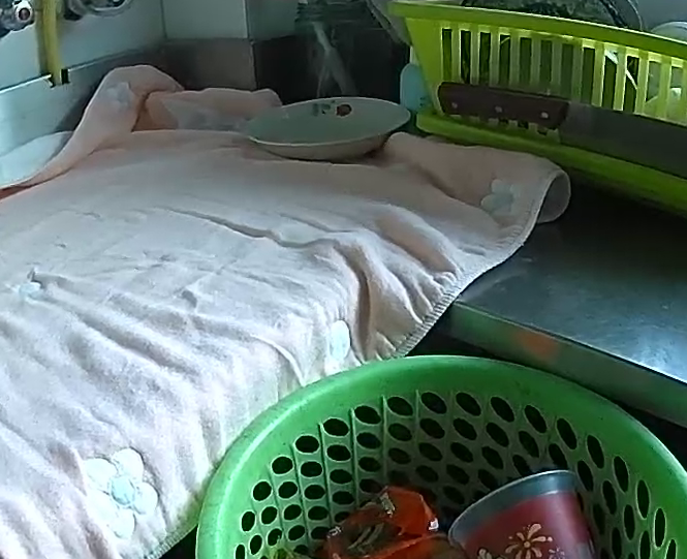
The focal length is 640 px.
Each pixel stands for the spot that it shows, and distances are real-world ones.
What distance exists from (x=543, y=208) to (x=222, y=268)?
273mm

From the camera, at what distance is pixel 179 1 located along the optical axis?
2.734ft

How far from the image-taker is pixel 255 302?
0.403 metres

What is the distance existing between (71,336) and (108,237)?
155 millimetres

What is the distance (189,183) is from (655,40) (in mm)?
444

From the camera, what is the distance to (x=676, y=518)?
0.969 feet

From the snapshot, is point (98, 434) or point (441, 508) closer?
point (98, 434)

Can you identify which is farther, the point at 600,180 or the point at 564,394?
the point at 600,180

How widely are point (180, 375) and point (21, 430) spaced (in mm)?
93

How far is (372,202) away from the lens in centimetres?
53.5

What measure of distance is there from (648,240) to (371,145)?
0.292m

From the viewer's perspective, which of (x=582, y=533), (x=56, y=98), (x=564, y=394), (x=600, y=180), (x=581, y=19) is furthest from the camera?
(x=56, y=98)

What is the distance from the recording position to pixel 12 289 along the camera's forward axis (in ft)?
1.443

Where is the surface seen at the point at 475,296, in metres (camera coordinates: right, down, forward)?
(0.089, 0.010, 0.425)

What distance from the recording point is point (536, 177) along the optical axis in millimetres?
504

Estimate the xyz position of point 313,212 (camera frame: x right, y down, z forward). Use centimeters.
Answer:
(-2.4, -5.6, 52.9)

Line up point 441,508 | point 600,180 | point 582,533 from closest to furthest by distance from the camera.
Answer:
point 582,533, point 441,508, point 600,180

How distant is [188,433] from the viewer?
1.023ft

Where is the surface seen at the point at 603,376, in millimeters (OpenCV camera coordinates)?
(164, 55, 372)

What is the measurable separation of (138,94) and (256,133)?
0.220 meters

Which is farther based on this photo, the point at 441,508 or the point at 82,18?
the point at 82,18

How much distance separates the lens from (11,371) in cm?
34.4

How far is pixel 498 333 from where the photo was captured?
15.97 inches
